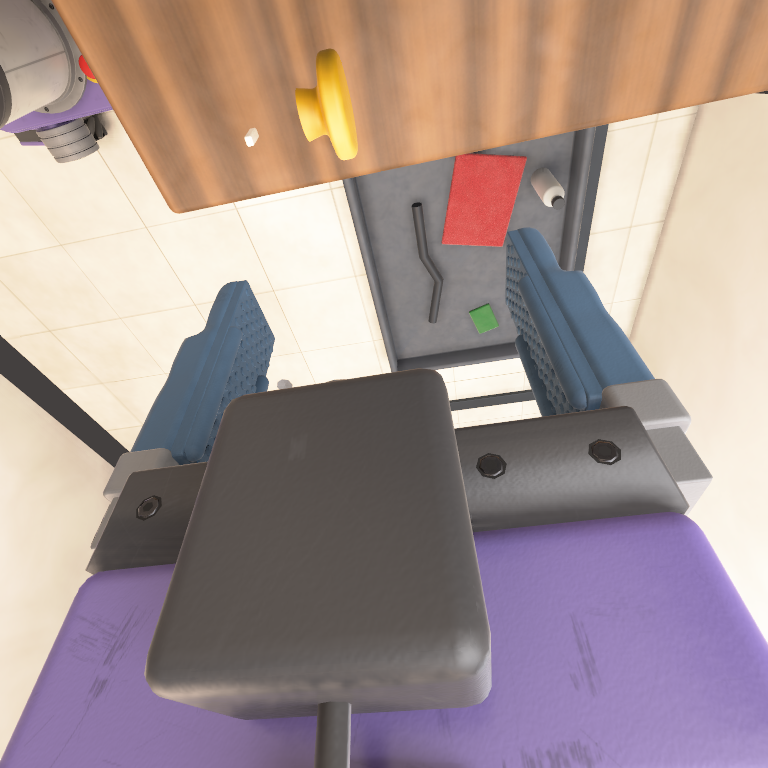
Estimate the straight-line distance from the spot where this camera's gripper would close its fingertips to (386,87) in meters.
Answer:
0.26

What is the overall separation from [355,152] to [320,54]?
1.85 inches

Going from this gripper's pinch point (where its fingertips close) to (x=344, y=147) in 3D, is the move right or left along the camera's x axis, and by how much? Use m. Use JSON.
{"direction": "left", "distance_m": 0.020}

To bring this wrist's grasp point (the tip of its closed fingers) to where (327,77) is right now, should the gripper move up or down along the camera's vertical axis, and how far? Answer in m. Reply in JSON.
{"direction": "up", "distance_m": 0.118}

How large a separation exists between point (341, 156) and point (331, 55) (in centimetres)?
4.5

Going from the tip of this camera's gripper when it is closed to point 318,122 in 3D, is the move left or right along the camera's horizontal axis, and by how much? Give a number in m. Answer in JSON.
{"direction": "left", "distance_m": 0.034}

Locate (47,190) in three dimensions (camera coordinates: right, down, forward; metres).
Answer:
(-0.985, -0.566, 1.233)

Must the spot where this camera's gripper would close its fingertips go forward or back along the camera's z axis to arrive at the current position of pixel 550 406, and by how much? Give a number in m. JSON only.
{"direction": "back", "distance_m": 0.040}

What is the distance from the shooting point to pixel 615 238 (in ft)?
4.50

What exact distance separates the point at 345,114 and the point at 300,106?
28mm

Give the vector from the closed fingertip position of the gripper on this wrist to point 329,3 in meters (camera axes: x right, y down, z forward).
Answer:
(-0.036, -0.225, 0.133)

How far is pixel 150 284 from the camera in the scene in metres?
1.47

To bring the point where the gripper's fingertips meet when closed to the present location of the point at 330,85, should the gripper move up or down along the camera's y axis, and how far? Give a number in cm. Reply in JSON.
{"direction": "up", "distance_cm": 11.5}

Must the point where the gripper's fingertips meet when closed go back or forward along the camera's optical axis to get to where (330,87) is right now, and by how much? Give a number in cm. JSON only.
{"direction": "forward", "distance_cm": 5.6}

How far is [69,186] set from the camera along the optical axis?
48.25 inches

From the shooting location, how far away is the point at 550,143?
1.15 metres

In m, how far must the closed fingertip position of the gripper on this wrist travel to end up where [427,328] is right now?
1.47

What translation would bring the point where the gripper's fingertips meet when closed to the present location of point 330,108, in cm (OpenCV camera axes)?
(-2.6, -10.6, 6.0)

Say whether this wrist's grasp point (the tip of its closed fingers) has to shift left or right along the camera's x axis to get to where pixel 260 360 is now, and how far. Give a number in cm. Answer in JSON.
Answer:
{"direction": "left", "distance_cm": 4.2}

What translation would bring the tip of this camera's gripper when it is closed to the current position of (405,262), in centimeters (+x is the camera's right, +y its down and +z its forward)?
(7.3, -37.0, 124.9)
